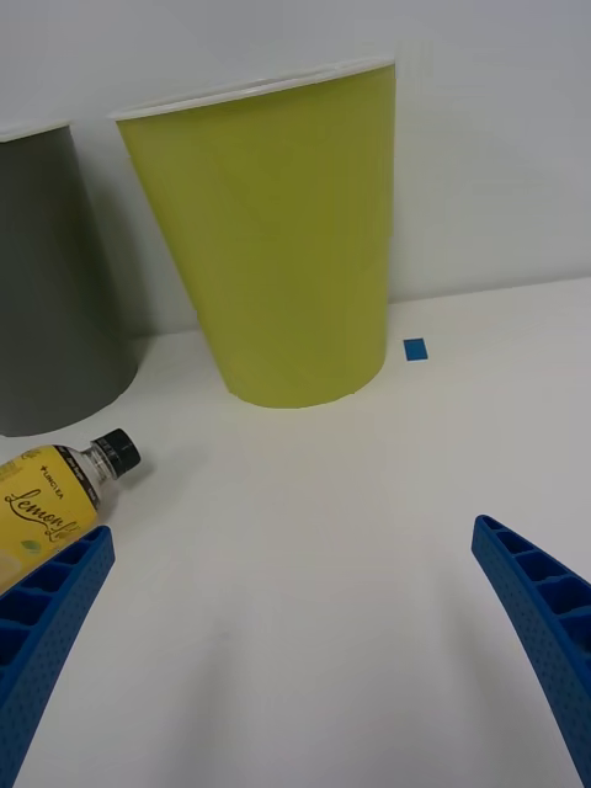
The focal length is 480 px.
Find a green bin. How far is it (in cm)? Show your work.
Location: (283, 246)
Edges: (252, 84), (321, 403)
Span in the image = √((321 - 252)² + (403 - 84)²) = 326 px
Physical span ≈ 23.1 cm
Distance = focal length × physical span / span in the image = 480 × 23.1 / 326 = 34.0 cm
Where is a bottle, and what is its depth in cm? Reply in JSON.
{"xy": [51, 505], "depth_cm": 29.3}
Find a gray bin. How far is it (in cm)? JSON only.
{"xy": [51, 308], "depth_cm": 38.9}
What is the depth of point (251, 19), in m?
0.389
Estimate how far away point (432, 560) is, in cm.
27.1
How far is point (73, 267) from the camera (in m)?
0.396
